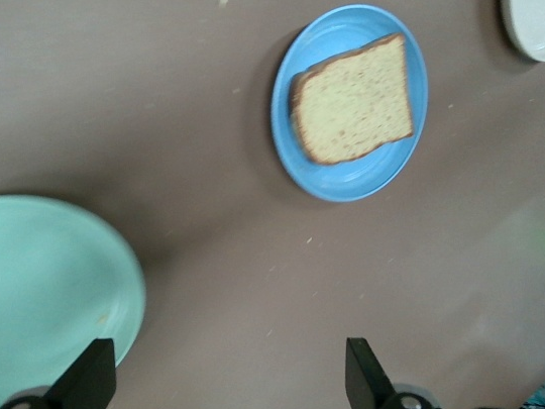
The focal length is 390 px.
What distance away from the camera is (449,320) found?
63.1cm

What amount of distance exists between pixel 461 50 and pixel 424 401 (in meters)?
0.498

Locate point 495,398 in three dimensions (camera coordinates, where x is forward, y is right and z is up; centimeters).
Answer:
(77.3, 42.9, -37.4)

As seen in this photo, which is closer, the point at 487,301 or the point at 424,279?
the point at 424,279

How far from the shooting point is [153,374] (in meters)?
0.406

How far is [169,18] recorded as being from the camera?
0.325 metres

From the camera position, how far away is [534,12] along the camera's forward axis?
0.515 m

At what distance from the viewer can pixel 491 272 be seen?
0.650m

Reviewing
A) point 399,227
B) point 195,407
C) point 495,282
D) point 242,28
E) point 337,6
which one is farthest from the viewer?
point 495,282

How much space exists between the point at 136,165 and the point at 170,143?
0.035 m

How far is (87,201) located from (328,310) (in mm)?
317

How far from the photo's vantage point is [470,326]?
66.6cm

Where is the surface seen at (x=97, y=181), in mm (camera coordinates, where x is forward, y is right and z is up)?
(331, -151, 20)

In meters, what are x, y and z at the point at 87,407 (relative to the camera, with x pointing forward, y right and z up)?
(0.124, -0.060, -0.066)

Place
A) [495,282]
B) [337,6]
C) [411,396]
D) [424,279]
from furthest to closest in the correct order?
[495,282]
[424,279]
[337,6]
[411,396]

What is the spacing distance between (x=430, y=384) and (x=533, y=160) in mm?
395

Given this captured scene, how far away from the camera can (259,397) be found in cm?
48.3

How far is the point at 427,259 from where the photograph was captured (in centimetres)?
56.6

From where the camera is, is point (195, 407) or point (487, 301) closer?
point (195, 407)

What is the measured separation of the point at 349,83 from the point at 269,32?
0.318 feet

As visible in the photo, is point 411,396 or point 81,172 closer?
point 411,396

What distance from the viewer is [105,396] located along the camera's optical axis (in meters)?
0.140

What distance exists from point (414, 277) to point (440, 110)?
23.1cm
